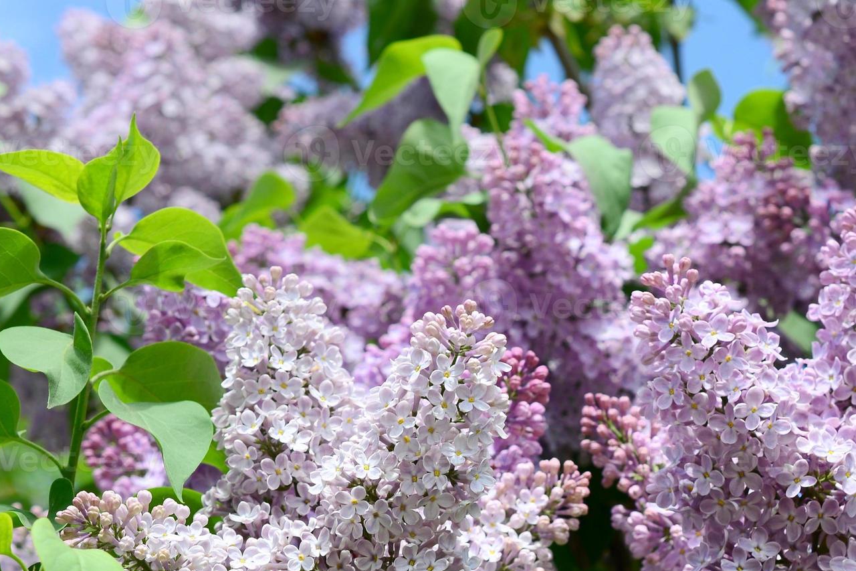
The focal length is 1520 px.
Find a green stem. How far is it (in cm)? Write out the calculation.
Pixel: (92, 328)
Opposite edges: (72, 484), (108, 217)
Size in pixels = √((108 − 72)² + (484 − 217)²) = 269 px
Physical size ≈ 13.5 cm
Distance = focal length × physical size ÷ size in pixels = 1520 × 13.5 ÷ 269 = 76.3 cm
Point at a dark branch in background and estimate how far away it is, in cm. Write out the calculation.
Pixel: (568, 63)
Opposite edges: (548, 29), (590, 100)
Size in pixels = √((590 − 548)² + (100 − 29)²) = 82 px
Physical size ≈ 7.3 cm
Distance = focal length × physical size ÷ size in pixels = 1520 × 7.3 ÷ 82 = 135.3 cm
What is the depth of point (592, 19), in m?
1.361
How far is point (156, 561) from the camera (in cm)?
70.5
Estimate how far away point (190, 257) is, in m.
0.773
